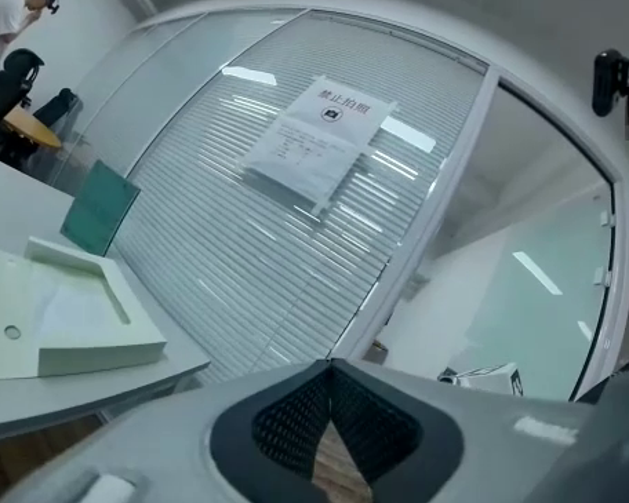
<question>Estimate depth: point (248,254). [inches]</question>
<answer>~22.3 inches.</answer>
<question>Can you estimate how far point (461,123) is from point (265,324)? [inches]</question>
<answer>~35.3 inches.</answer>
<question>Determine whether point (220,97) or point (486,250) is closer to the camera.</question>
<answer>Point (220,97).</answer>
<question>If you measured from the camera, would point (163,130) or point (356,203) be closer?</question>
<answer>Point (356,203).</answer>
<question>depth from camera for point (265,324)
[inches]</question>
<answer>~20.5 inches.</answer>
